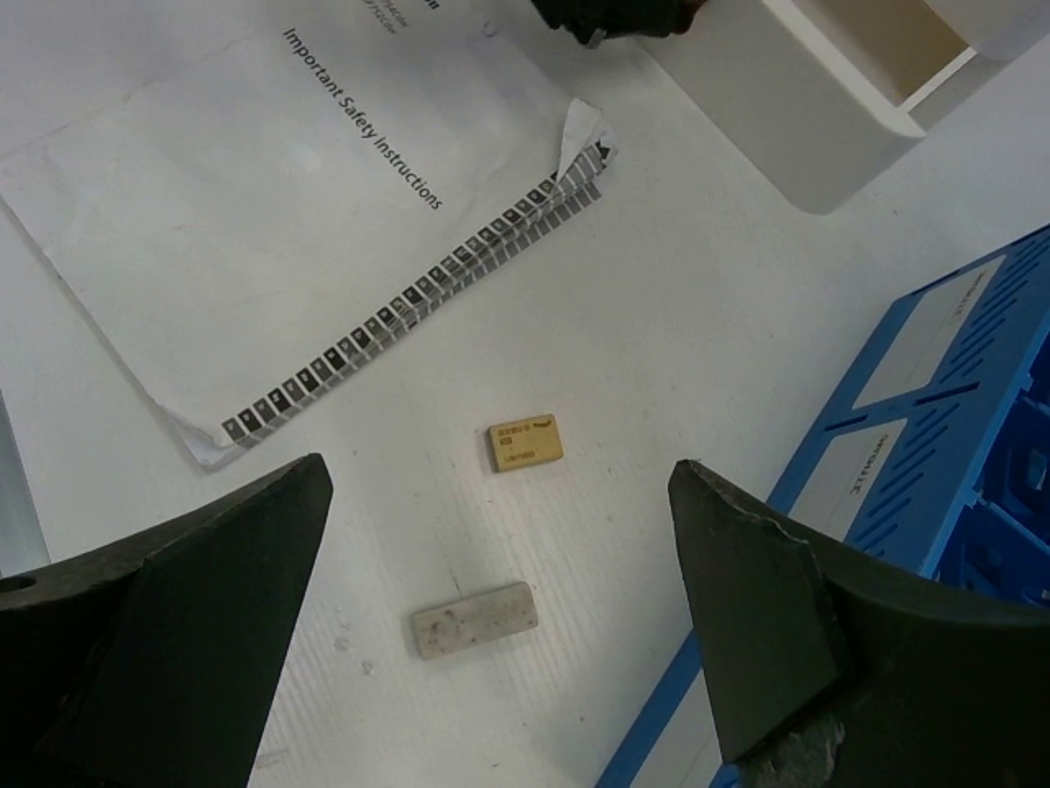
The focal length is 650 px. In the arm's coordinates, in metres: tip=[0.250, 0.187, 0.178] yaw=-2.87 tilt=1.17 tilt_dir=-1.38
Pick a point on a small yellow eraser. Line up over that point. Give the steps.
Small yellow eraser: pixel (527, 442)
Spot straight below the gripper: (445, 529)
Gap right in the picture ≈ 0.036 m
Gap up in the picture ≈ 0.041 m
Picture right, in the arm's axes = (cos(yaw), sin(yaw)) = (cos(-2.87), sin(-2.87)) = (-0.963, -0.268)
Picture up, in the arm's axes = (-sin(yaw), cos(yaw)) = (0.268, -0.963)
Move = gap right × picture right + gap up × picture up = 0.036 × (-0.963, -0.268) + 0.041 × (0.268, -0.963) = (-0.024, -0.049) m
Target = tip + move = (0.250, 0.187) + (-0.024, -0.049) = (0.226, 0.138) m
Length of the move = √((-0.024)² + (-0.049)²) = 0.055 m
Already lined up (within 0.02 m)? 0.055 ≥ 0.02, so no
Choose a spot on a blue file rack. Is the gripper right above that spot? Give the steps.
Blue file rack: pixel (952, 476)
Spot straight below the gripper: (445, 529)
Gap right in the picture ≈ 0.163 m
Gap up in the picture ≈ 0.013 m
Picture right, in the arm's axes = (cos(yaw), sin(yaw)) = (cos(-2.87), sin(-2.87)) = (-0.963, -0.268)
Picture up, in the arm's axes = (-sin(yaw), cos(yaw)) = (0.268, -0.963)
Move = gap right × picture right + gap up × picture up = 0.163 × (-0.963, -0.268) + 0.013 × (0.268, -0.963) = (-0.153, -0.056) m
Target = tip + move = (0.250, 0.187) + (-0.153, -0.056) = (0.097, 0.131) m
Length of the move = √((-0.153)² + (-0.056)²) = 0.163 m
Lined up (within 0.02 m)? 0.163 ≥ 0.02, so no
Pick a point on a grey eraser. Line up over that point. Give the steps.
Grey eraser: pixel (474, 619)
Spot straight below the gripper: (445, 529)
Gap right in the picture ≈ 0.015 m
Gap up in the picture ≈ -0.040 m
Picture right, in the arm's axes = (cos(yaw), sin(yaw)) = (cos(-2.87), sin(-2.87)) = (-0.963, -0.268)
Picture up, in the arm's axes = (-sin(yaw), cos(yaw)) = (0.268, -0.963)
Move = gap right × picture right + gap up × picture up = 0.015 × (-0.963, -0.268) + (-0.040) × (0.268, -0.963) = (-0.025, 0.034) m
Target = tip + move = (0.250, 0.187) + (-0.025, 0.034) = (0.225, 0.221) m
Length of the move = √((-0.025)² + 0.034²) = 0.042 m
Already lined up (within 0.02 m)? 0.042 ≥ 0.02, so no
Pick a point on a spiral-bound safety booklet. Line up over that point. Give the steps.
Spiral-bound safety booklet: pixel (246, 214)
Spot straight below the gripper: (445, 529)
Gap right in the picture ≈ -0.105 m
Gap up in the picture ≈ 0.149 m
Picture right, in the arm's axes = (cos(yaw), sin(yaw)) = (cos(-2.87), sin(-2.87)) = (-0.963, -0.268)
Picture up, in the arm's axes = (-sin(yaw), cos(yaw)) = (0.268, -0.963)
Move = gap right × picture right + gap up × picture up = -0.105 × (-0.963, -0.268) + 0.149 × (0.268, -0.963) = (0.141, -0.115) m
Target = tip + move = (0.250, 0.187) + (0.141, -0.115) = (0.391, 0.072) m
Length of the move = √(0.141² + (-0.115)²) = 0.182 m
Already lined up (within 0.02 m)? 0.182 ≥ 0.02, so no
